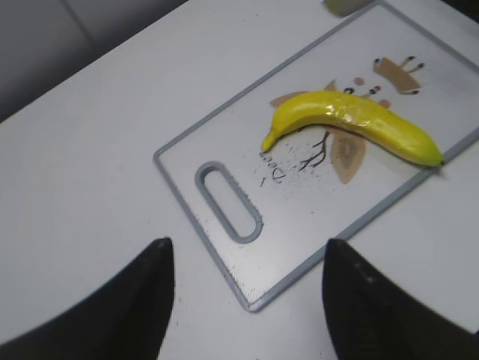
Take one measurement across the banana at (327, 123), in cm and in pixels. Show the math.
Physical size ≈ 15.7 cm
Endpoints: (273, 119), (425, 132)
Size in pixels = √((425 - 273)² + (132 - 119)²) = 153 px
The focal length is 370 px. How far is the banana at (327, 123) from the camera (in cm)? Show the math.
Distance from the camera = focal length · physical size / size in pixels = 370 · 15.7 / 153 = 38.0 cm
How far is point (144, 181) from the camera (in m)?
0.454
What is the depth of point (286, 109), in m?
0.415
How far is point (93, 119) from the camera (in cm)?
51.2
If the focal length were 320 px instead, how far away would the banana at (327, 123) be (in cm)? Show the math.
Distance from the camera = focal length · physical size / size in pixels = 320 · 15.7 / 153 = 32.8 cm
